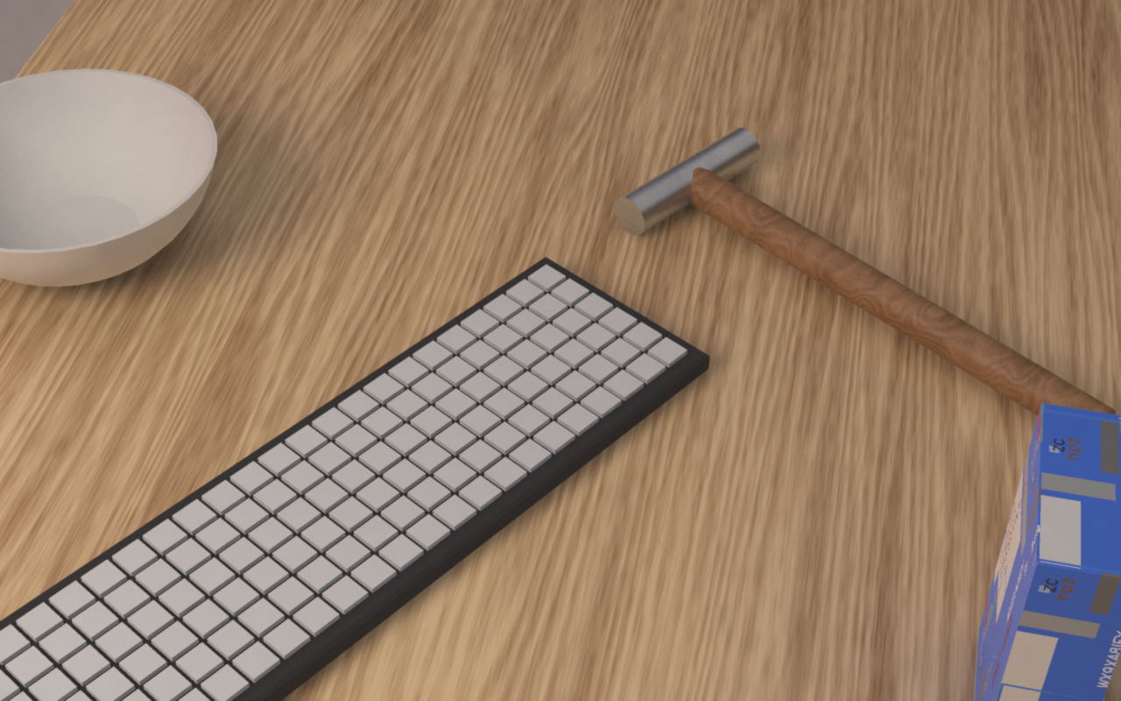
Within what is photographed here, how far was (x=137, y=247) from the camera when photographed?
1.017 meters

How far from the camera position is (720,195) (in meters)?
1.102

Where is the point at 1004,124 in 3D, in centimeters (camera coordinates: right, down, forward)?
(30.5, -15.5, 120.3)

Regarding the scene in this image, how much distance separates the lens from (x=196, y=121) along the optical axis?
3.603ft

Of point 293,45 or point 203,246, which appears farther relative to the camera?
point 293,45

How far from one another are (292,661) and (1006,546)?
1.122 ft

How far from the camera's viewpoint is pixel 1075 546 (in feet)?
2.312

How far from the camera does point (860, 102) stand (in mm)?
1221

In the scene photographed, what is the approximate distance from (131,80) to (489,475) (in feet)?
1.271

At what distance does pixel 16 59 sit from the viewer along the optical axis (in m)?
2.582

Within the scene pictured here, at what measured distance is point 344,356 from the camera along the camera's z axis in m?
1.022

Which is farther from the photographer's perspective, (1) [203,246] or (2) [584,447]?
(1) [203,246]

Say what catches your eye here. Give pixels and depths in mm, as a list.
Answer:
- keyboard [352, 505]: 912 mm

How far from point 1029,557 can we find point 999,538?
204mm

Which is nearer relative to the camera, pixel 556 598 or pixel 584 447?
pixel 556 598

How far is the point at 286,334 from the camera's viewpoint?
103.5 cm

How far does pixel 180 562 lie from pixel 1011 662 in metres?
0.408

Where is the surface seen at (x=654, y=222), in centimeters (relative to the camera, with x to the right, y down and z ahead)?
(5.9, -8.1, 110.0)
